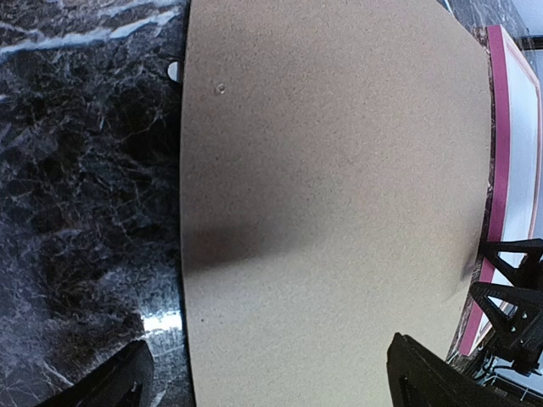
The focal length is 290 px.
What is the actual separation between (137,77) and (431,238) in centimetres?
21.1

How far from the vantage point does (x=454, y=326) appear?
0.271 m

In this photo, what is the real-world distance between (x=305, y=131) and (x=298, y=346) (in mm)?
109

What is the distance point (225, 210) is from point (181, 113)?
0.132 feet

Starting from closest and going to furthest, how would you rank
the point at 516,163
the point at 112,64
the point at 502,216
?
the point at 112,64 → the point at 502,216 → the point at 516,163

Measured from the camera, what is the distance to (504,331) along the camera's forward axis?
0.195 metres

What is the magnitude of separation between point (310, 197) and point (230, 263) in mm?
46

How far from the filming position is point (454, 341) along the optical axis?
0.293 metres

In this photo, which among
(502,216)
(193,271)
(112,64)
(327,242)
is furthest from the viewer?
(502,216)

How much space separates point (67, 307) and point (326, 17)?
16.8 centimetres

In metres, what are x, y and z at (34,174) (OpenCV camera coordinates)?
(-0.076, -0.010, 0.075)

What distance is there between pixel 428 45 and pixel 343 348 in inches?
8.42

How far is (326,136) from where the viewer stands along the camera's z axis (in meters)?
0.129

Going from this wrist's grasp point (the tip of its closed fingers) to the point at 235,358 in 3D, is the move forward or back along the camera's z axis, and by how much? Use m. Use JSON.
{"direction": "forward", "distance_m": 0.032}

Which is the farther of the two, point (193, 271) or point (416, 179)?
point (416, 179)

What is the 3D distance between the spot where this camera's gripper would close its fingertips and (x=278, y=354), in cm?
5.0

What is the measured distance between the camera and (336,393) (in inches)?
6.79

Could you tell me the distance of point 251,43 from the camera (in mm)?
105

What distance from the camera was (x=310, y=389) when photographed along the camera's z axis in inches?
6.16

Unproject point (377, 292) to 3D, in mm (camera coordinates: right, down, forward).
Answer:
(71, 55, 169)

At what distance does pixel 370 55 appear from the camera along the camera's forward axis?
136mm

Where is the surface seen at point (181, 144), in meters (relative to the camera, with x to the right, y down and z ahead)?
(-0.029, -0.021, 0.099)

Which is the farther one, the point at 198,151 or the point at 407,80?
the point at 407,80

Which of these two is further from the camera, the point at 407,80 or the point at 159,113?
the point at 407,80

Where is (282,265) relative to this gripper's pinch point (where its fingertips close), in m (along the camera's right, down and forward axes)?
(0.006, -0.026, 0.037)

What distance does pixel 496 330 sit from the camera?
204 millimetres

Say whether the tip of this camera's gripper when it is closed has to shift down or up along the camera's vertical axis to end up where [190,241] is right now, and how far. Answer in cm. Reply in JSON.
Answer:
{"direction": "up", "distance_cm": 4.0}
